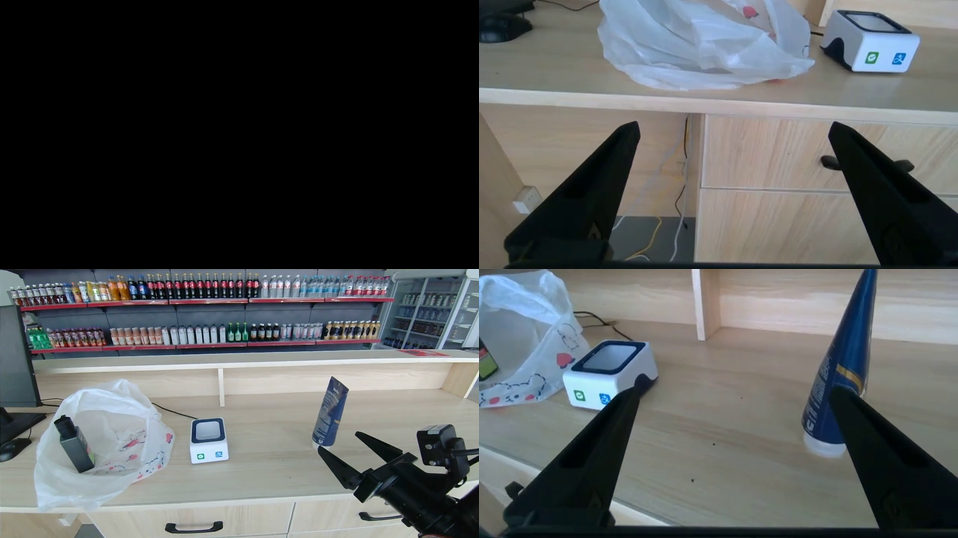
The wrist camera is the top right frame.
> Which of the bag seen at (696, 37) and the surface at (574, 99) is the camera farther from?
the surface at (574, 99)
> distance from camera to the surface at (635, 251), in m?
1.051 metres
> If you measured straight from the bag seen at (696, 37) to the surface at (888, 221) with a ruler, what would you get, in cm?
17.5 centimetres
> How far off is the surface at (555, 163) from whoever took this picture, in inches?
37.8 inches
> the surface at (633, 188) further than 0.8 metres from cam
yes
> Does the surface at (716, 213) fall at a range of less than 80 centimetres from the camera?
yes
